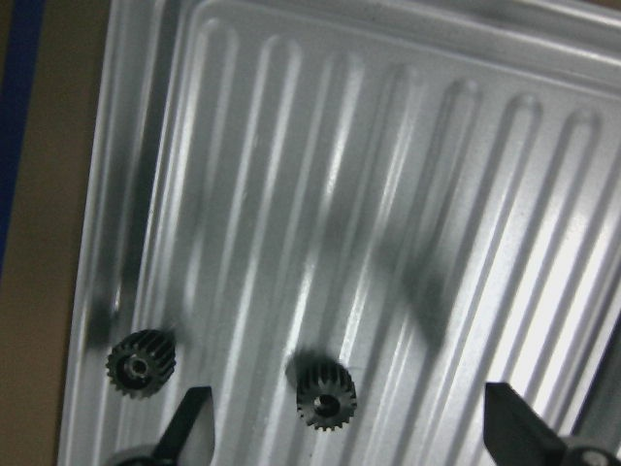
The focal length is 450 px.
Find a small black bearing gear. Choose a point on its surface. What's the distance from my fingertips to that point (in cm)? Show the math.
Where the fingertips would meet: pixel (345, 395), depth ≈ 16.0 cm
Small black bearing gear: pixel (141, 363), depth ≈ 15.8 cm
Forward = object depth − fingertip depth = 15.8 − 16.0 = -0.2 cm
Right of the fingertips ≈ -7.2 cm
Down from the fingertips ≈ -1.2 cm
Distance = √(forward² + right² + down²) = √((-0.2)² + (-7.2)² + (-1.2)²) = 7.3 cm
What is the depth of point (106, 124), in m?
0.150
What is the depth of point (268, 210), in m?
0.155
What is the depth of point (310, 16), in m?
0.141
